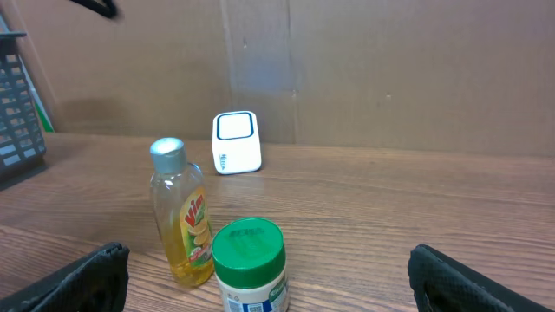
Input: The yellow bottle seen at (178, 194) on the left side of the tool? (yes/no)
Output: Yes.
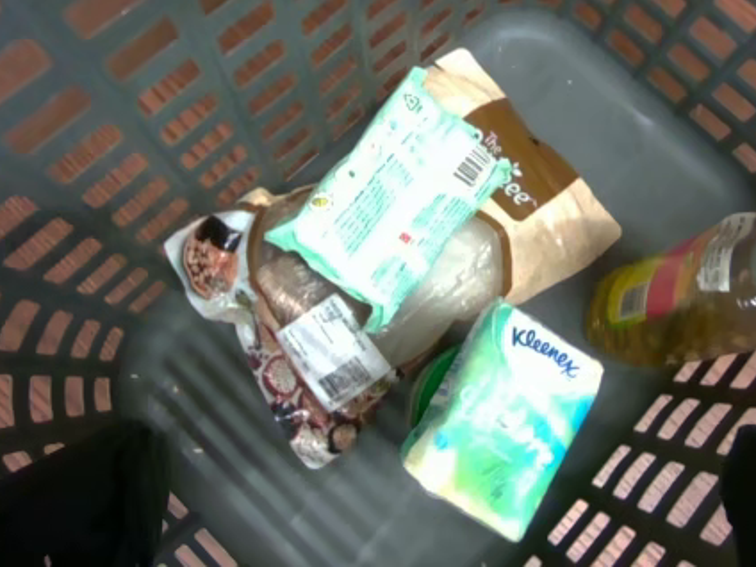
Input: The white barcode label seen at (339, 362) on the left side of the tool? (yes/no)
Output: Yes.
